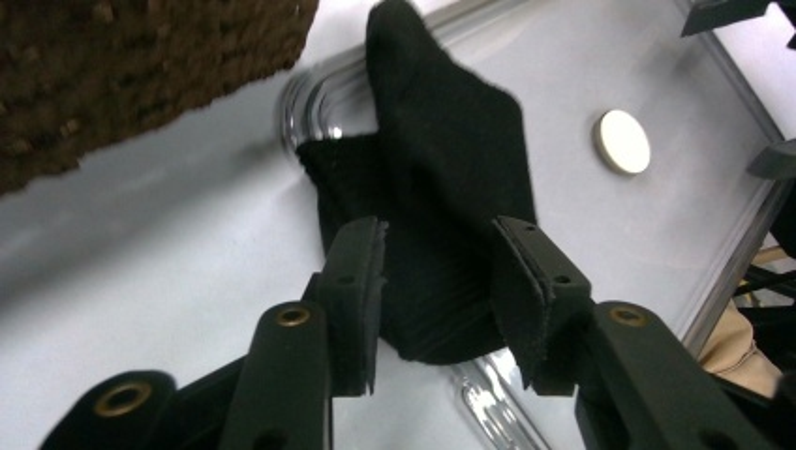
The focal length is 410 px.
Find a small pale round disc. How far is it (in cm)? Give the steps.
Pixel: (620, 135)
Edges: (604, 114), (641, 169)
Size in pixels = sqrt((641 - 604)^2 + (169 - 114)^2) = 66 px
Actual size ≈ 3.4 cm
Depth = focal length * actual size / size in pixels = 410 * 3.4 / 66 = 21.1 cm
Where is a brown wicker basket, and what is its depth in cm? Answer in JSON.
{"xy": [115, 62], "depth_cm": 9.5}
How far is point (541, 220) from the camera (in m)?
0.183
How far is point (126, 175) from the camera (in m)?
0.122
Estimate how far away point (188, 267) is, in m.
0.123
